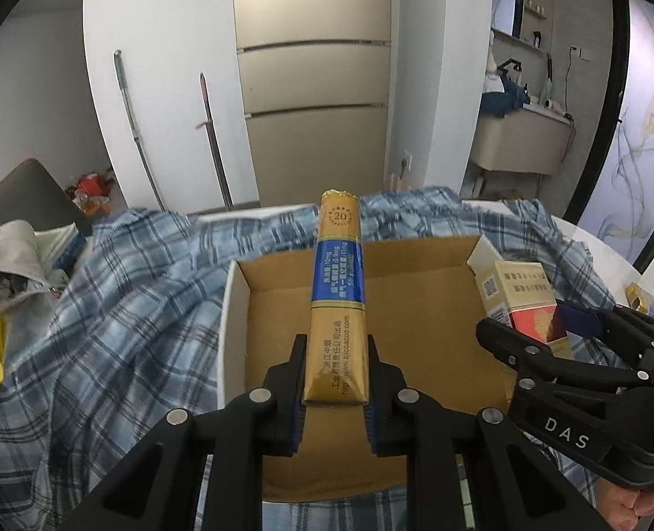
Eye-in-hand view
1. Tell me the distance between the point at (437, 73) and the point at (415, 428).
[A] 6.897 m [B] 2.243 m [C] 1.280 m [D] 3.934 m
[C] 1.280 m
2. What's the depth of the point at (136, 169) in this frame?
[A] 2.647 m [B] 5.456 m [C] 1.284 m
[C] 1.284 m
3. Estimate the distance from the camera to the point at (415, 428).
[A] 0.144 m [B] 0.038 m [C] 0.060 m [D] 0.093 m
[C] 0.060 m
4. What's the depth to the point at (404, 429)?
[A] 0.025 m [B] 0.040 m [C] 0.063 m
[C] 0.063 m
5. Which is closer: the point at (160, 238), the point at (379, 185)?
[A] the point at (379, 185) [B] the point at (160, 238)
[B] the point at (160, 238)
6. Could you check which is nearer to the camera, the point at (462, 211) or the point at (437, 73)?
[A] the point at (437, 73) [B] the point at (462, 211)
[B] the point at (462, 211)
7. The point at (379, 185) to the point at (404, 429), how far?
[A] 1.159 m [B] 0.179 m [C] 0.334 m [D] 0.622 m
[A] 1.159 m
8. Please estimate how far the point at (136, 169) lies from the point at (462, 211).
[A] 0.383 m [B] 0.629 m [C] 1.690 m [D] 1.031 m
[C] 1.690 m
